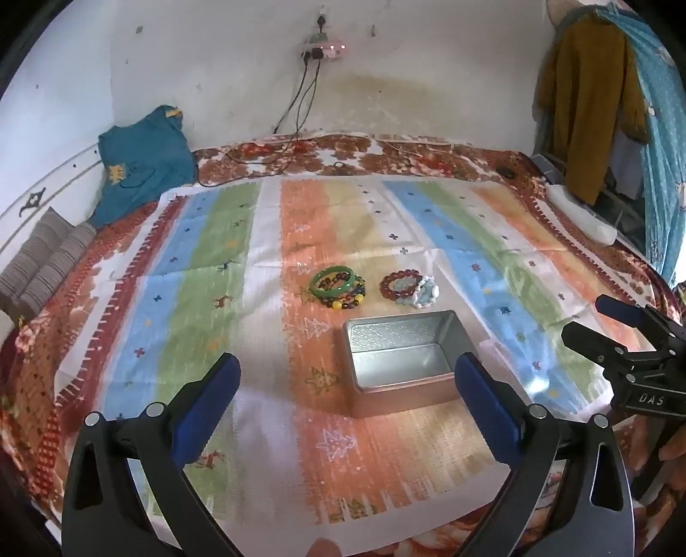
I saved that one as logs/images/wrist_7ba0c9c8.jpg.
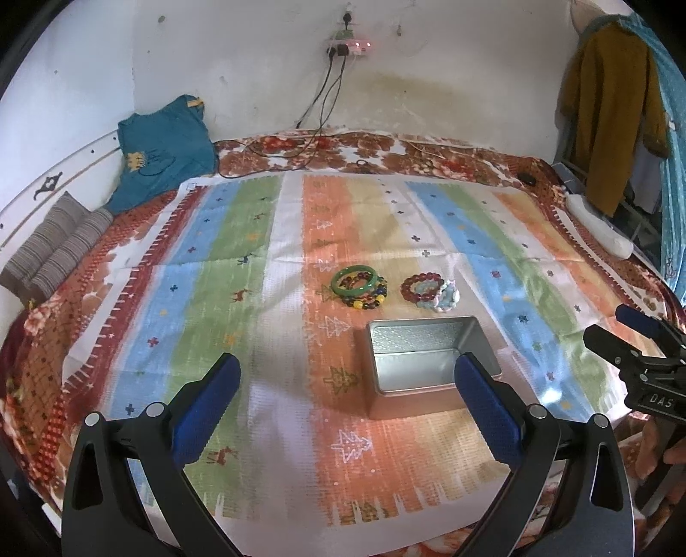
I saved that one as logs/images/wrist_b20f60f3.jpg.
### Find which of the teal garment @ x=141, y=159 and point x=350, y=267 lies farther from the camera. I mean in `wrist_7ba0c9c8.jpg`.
the teal garment @ x=141, y=159

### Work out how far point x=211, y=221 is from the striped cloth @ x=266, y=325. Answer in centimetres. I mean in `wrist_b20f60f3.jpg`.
34.9 centimeters

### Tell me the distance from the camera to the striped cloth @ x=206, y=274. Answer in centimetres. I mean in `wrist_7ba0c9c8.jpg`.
42.5 centimeters

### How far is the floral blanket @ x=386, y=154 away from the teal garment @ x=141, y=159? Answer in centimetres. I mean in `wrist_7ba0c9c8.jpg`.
94.0 centimeters

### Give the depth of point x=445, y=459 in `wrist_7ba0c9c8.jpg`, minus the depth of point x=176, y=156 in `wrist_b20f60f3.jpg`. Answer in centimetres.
-46.3 centimeters

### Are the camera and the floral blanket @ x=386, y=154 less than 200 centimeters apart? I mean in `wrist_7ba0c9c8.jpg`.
yes

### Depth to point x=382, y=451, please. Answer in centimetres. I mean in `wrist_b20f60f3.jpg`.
23.3 centimeters

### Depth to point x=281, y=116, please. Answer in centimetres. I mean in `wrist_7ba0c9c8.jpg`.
90.3 centimeters

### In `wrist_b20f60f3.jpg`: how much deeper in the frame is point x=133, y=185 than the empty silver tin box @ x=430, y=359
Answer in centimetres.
28.0 centimeters

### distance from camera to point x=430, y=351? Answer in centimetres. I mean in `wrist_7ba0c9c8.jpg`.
33.2 centimeters

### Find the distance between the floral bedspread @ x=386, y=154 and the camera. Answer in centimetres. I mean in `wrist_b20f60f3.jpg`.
90.4 centimeters

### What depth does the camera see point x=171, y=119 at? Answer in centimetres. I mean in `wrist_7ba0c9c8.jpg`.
76.1 centimeters

